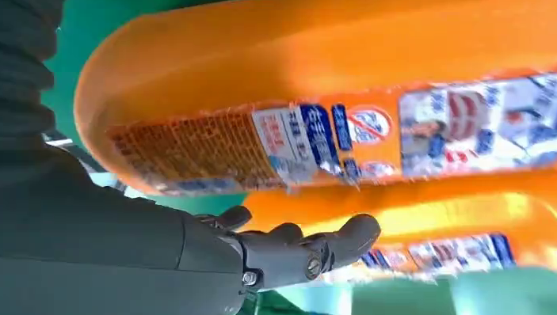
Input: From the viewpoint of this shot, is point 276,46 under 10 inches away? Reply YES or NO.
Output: YES.
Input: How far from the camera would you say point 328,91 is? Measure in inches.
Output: Approx. 4.6 inches.
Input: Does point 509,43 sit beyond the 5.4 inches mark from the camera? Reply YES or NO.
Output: NO.
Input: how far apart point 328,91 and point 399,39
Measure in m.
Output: Approx. 0.028 metres.
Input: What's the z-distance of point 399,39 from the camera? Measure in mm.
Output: Approx. 106 millimetres.
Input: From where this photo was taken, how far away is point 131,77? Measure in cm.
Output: Approx. 13.1 centimetres.
